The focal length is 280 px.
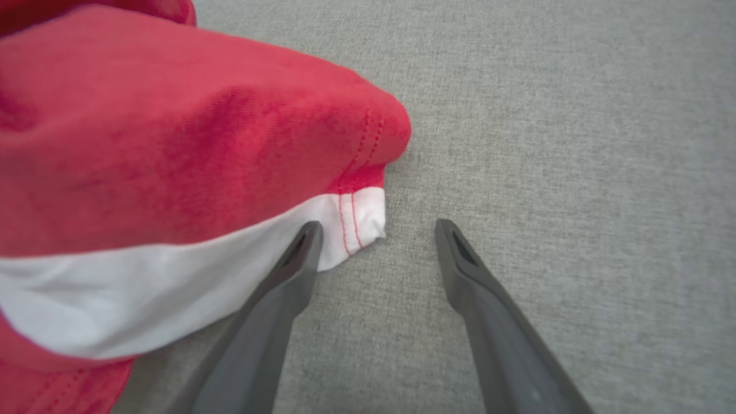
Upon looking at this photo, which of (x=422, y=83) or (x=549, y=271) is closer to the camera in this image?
(x=549, y=271)

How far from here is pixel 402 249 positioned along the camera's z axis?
0.103m

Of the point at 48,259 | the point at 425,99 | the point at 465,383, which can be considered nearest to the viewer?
the point at 48,259

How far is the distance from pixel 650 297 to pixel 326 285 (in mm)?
105

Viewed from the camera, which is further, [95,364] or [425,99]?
[425,99]

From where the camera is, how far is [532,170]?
0.109 meters

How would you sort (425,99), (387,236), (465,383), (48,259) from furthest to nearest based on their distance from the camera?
(425,99) > (387,236) > (465,383) > (48,259)

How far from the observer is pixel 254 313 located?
6.9cm

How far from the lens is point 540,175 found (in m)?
0.107

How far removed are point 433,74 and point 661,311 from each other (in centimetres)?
12.6

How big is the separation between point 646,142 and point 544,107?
0.040 metres

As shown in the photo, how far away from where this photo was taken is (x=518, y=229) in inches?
3.94

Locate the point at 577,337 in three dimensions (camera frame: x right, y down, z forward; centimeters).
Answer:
(6.4, 4.0, 8.4)

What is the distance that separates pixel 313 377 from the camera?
0.091 metres

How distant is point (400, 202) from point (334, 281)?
0.038m

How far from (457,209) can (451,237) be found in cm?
1.6

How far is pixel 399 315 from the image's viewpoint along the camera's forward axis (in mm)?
94

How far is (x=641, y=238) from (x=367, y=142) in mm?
98

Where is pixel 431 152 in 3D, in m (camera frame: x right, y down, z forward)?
(0.027, -0.022, 0.119)

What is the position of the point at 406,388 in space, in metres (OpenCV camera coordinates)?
(0.012, 0.056, 0.086)

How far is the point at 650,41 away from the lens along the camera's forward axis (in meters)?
0.133

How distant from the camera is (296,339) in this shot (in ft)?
0.316

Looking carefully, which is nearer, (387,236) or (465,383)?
(465,383)
